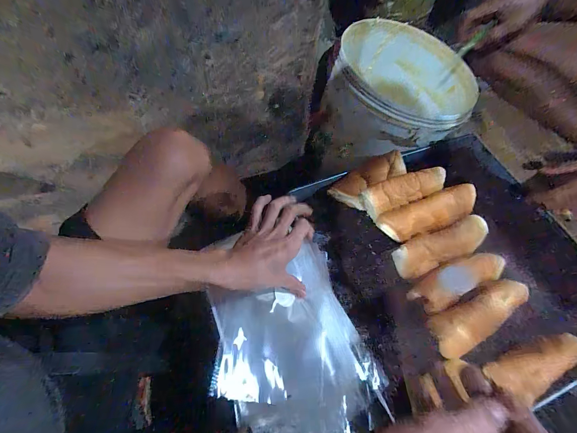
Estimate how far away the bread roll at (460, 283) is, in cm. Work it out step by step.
Opposite edges: (413, 299), (494, 253)
True size ~ 13.7 cm
Size in the image = sqrt((494 - 413)**2 + (299 - 253)**2) = 93 px
Focal length ~ 300 px
Depth = focal length * true size / size in the image = 300 * 13.7 / 93 = 44.2 cm
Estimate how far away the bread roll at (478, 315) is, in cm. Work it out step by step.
Opposite edges: (436, 341), (529, 290)
True size ~ 14.9 cm
Size in the image = sqrt((529 - 436)**2 + (341 - 290)**2) = 106 px
Depth = focal length * true size / size in the image = 300 * 14.9 / 106 = 42.2 cm
